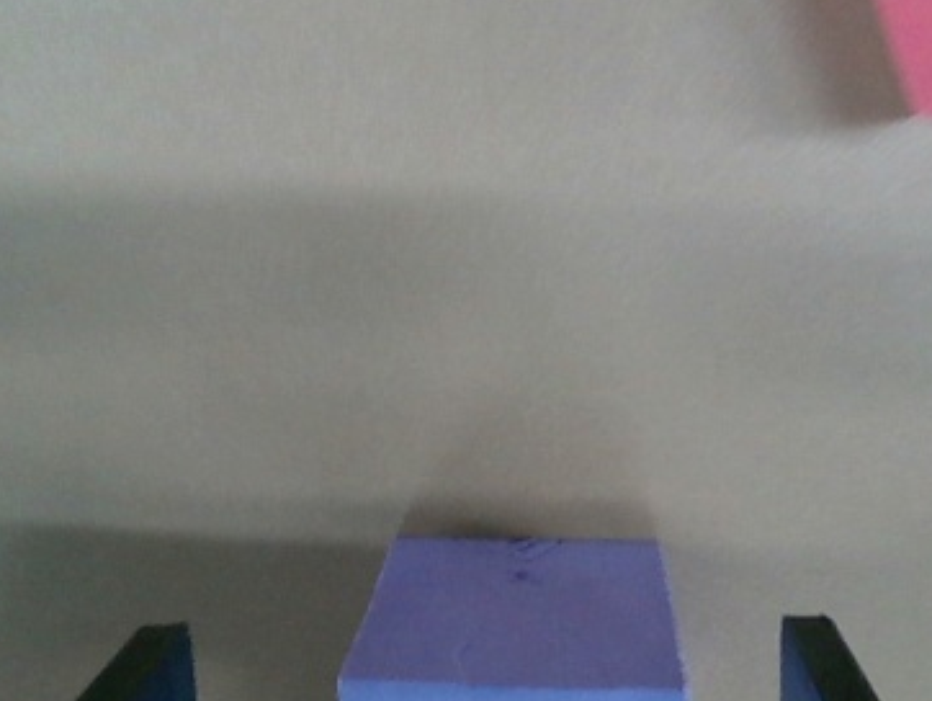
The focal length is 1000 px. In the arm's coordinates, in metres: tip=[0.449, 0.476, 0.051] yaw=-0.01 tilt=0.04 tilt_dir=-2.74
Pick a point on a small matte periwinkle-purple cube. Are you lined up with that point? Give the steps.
Small matte periwinkle-purple cube: pixel (511, 689)
Spot straight below the gripper: (488, 637)
Offset right in the image ≈ 0.005 m
Offset up in the image ≈ -0.004 m
Image right, in the arm's axes = (cos(yaw), sin(yaw)) = (cos(-0.01), sin(-0.01)) = (1.000, -0.010)
Image up, in the arm's axes = (-sin(yaw), cos(yaw)) = (0.010, 1.000)
Move = offset right × image right + offset up × image up = 0.005 × (1.000, -0.010) + (-0.004) × (0.010, 1.000) = (0.005, -0.004) m
Target = tip + move = (0.449, 0.476) + (0.005, -0.004) = (0.454, 0.472) m
Length of the move = √(0.005² + (-0.004)²) = 0.006 m
Lined up (within 0.02 m)? 0.006 < 0.02, so yes
